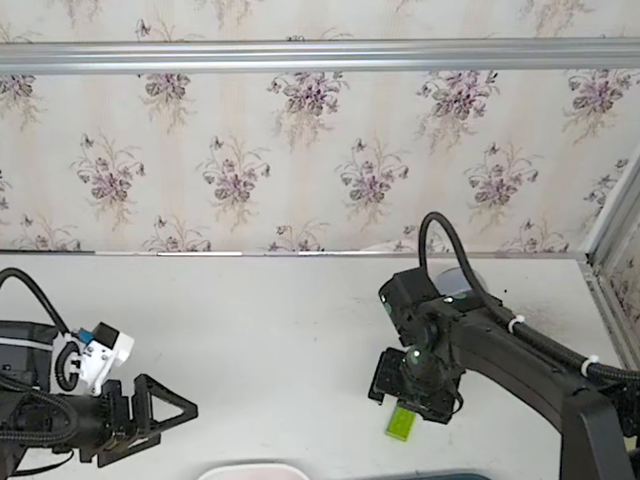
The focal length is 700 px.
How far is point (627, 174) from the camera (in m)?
1.170
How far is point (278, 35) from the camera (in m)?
1.018
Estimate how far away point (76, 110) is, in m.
1.102
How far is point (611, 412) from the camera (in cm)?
54.2
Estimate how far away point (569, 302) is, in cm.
120.5
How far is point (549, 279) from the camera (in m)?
1.231
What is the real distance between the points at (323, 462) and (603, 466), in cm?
48.5
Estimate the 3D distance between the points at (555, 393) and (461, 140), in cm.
66.6
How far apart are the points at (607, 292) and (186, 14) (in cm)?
87.6
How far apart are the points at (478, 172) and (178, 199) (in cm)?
51.6
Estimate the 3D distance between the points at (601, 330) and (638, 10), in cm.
49.1
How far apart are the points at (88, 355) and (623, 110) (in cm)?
90.1
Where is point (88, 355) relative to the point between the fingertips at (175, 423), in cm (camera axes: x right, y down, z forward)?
-9.5, -7.9, -2.4
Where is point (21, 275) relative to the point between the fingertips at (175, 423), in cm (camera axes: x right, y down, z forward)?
-16.5, -16.7, -3.9
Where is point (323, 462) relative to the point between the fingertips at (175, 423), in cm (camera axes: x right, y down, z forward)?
18.8, 8.1, 18.1
